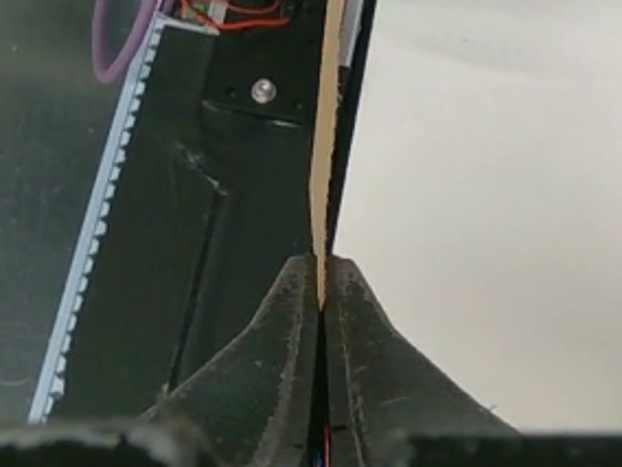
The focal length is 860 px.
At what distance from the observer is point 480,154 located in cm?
49.7

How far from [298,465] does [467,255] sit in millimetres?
423

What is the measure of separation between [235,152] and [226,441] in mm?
427

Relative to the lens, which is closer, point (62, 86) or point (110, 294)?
point (110, 294)

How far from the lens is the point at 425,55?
0.513 metres

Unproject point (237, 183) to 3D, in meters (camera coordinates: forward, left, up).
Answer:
(0.490, 0.042, 0.029)

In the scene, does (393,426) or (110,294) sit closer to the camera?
(393,426)

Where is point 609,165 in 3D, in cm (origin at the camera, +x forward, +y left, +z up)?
(49.4, -17.4, 4.0)

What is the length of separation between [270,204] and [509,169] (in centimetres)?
13.9

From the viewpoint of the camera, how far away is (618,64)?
1.672ft

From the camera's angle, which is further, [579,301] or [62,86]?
[62,86]

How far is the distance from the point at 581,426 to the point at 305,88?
0.790 feet

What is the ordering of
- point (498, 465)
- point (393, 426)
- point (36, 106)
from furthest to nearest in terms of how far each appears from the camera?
point (36, 106) > point (393, 426) > point (498, 465)

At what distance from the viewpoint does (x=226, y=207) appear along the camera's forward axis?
487mm

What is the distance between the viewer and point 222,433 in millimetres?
76

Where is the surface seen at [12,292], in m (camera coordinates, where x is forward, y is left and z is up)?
(0.476, 0.164, -0.032)

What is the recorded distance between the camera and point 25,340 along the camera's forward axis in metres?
0.469

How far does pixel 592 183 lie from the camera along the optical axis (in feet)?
1.612

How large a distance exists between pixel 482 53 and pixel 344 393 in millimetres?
454

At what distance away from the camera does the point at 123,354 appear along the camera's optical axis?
0.467m

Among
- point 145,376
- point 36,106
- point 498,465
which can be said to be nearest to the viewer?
point 498,465

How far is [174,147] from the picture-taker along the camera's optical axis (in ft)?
1.625
